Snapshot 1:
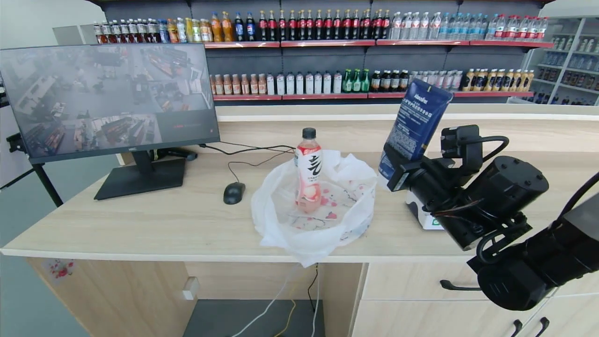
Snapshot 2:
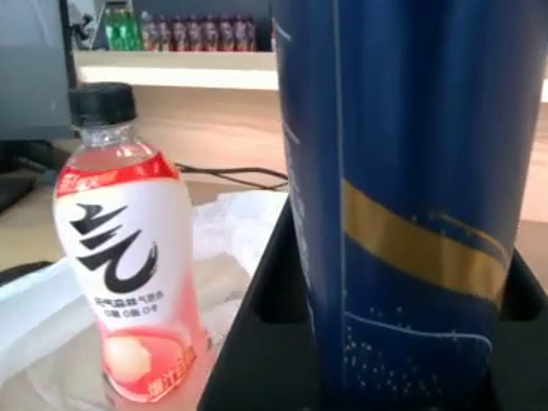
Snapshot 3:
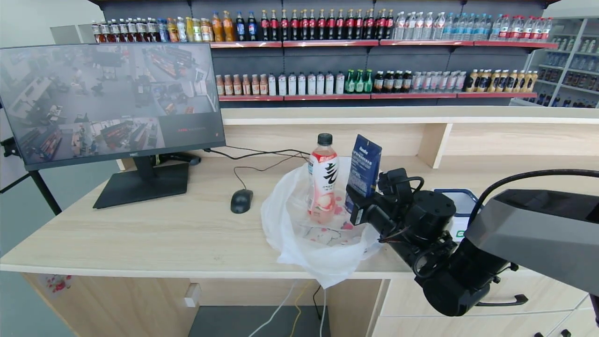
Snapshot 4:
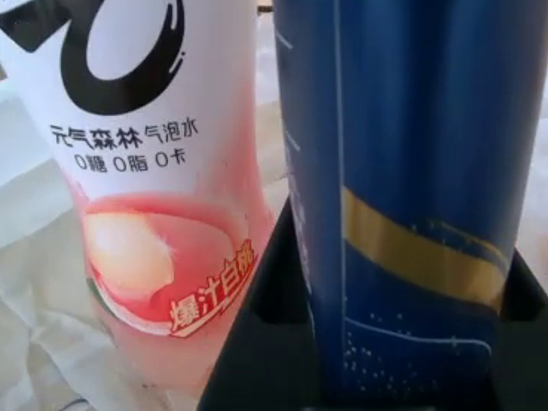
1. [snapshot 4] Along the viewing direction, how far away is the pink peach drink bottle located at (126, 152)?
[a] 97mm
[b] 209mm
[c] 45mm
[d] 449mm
[a]
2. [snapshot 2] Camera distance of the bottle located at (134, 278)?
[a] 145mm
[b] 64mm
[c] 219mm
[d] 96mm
[c]
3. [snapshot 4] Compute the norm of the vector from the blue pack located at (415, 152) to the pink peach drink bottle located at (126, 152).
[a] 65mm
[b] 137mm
[a]
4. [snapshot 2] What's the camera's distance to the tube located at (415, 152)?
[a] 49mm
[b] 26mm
[a]
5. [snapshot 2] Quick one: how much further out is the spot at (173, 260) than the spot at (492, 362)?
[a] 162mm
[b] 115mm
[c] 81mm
[a]
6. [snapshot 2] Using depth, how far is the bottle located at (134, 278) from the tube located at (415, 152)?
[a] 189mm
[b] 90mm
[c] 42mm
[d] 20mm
[a]
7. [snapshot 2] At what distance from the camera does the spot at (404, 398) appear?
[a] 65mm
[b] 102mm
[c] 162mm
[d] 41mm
[a]
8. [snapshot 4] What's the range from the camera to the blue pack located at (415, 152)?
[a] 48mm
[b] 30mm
[a]
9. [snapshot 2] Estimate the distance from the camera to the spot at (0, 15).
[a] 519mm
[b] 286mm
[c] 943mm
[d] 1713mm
[a]
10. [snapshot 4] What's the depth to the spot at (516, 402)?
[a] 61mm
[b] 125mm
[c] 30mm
[a]
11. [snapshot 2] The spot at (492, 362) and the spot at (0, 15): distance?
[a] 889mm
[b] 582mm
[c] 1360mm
[b]
